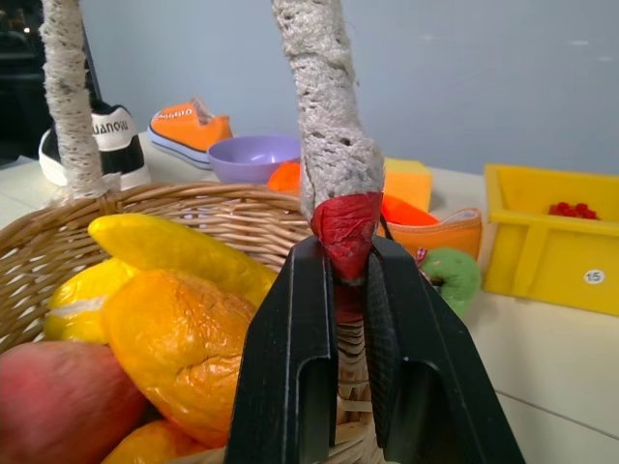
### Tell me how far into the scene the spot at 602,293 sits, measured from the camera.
286 millimeters.

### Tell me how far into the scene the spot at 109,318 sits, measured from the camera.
160 millimeters.

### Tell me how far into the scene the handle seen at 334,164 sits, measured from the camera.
82 millimeters.

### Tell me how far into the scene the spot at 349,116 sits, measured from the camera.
84 millimeters.

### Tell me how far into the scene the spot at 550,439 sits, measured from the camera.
198 millimeters.

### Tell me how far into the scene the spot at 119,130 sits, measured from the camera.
457 millimeters.

